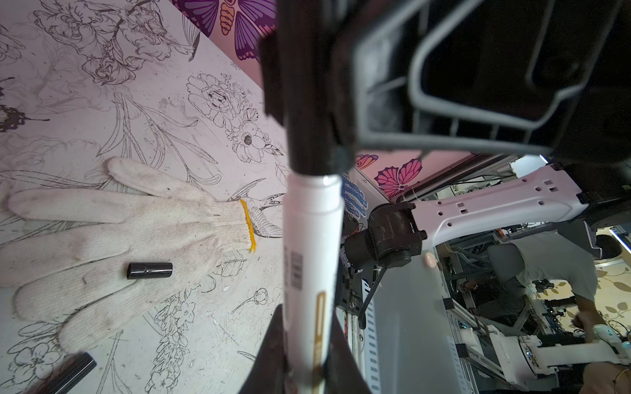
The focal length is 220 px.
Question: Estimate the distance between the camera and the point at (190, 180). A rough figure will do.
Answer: 11 inches.

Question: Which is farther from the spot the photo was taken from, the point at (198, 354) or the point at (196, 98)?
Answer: The point at (196, 98).

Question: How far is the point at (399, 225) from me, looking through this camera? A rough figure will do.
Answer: 14 inches.

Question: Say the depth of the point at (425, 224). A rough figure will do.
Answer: 13 inches.

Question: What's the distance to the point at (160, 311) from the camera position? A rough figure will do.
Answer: 8 inches.

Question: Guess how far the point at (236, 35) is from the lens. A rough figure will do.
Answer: 19 inches.

